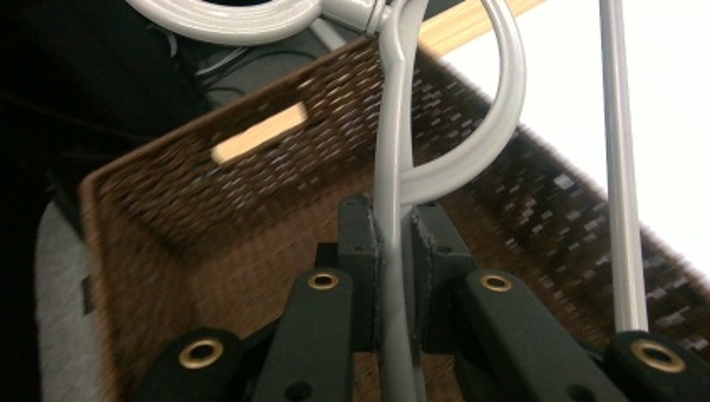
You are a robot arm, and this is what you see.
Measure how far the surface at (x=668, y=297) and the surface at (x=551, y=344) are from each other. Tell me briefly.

Around 173 mm.

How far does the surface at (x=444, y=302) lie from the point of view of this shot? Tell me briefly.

79 mm.

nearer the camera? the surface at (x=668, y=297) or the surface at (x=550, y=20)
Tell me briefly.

It looks like the surface at (x=668, y=297) is nearer.

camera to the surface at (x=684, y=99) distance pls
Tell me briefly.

About 351 mm.

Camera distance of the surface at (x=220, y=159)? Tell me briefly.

It's roughly 313 mm from the lens.

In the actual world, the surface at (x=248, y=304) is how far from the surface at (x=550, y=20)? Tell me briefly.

approx 471 mm

